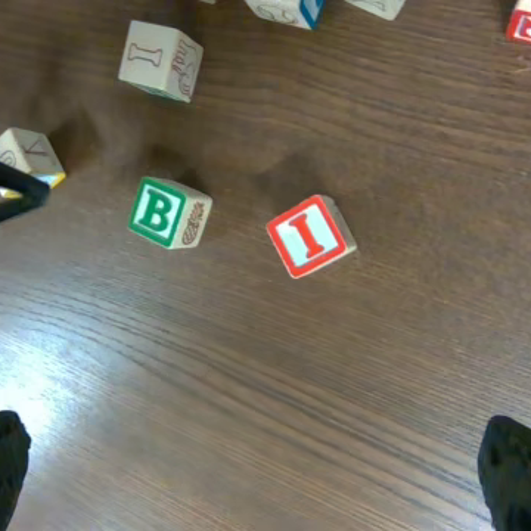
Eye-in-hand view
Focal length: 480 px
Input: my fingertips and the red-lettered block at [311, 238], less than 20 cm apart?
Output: yes
